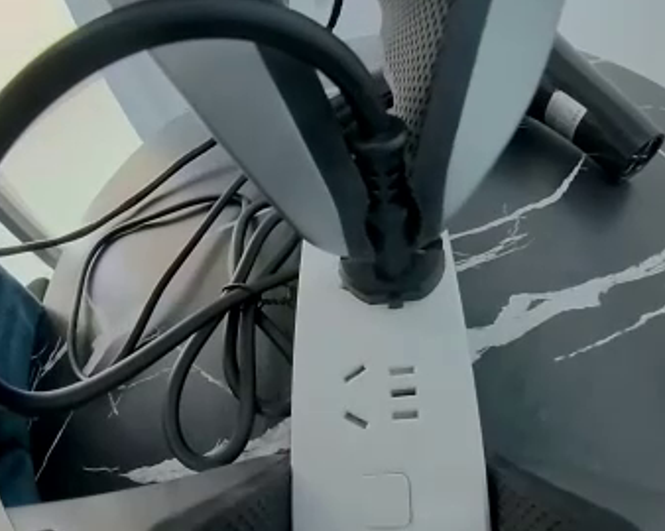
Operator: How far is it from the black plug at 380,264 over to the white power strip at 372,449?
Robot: 5.3 cm
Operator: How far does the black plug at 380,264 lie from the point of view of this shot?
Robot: 7.8 cm
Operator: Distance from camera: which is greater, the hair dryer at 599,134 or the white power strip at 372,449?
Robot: the hair dryer
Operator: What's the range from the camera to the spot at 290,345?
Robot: 13.0 cm
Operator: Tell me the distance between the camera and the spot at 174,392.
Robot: 12.5 cm
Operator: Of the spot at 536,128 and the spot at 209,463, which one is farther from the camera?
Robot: the spot at 536,128
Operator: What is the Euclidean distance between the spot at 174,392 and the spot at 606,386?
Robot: 18.8 cm
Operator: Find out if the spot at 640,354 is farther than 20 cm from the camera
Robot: no
